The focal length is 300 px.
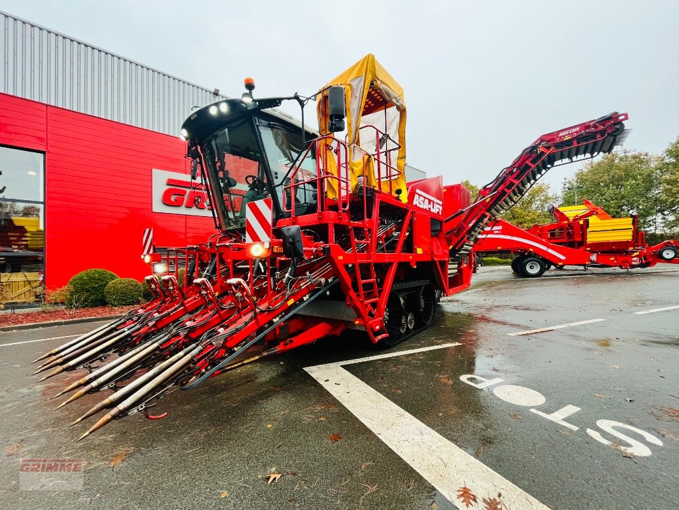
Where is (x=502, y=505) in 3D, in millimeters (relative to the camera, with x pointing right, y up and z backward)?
(886, -1358, -1652)

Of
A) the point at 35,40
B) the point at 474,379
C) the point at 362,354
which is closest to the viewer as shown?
the point at 474,379

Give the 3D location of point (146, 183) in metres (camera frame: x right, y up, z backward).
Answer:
(-6.72, 2.50, -10.62)

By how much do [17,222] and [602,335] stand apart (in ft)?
47.3

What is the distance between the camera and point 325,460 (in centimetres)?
206

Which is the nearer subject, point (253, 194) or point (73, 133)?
point (253, 194)

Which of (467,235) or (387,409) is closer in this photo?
(387,409)

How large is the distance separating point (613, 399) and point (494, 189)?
6207 millimetres

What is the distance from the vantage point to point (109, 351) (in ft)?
10.4

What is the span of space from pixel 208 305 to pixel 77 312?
20.9ft

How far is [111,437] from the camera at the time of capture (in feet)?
7.79

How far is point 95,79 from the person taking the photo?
10.1 metres

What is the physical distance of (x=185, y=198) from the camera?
1141 cm

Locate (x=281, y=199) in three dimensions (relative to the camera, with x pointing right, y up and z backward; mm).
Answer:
(-812, 776, -4246)

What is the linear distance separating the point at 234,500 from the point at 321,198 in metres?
2.89

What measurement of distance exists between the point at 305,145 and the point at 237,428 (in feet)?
10.3

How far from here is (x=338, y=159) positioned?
3.48 metres

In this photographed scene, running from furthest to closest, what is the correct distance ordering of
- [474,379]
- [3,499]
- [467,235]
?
[467,235], [474,379], [3,499]

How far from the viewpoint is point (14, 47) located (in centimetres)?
877

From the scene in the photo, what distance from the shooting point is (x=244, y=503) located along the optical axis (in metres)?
1.71

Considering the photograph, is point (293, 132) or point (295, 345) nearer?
point (295, 345)

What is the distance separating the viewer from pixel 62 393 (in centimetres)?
224

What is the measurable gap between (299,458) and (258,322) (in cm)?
118
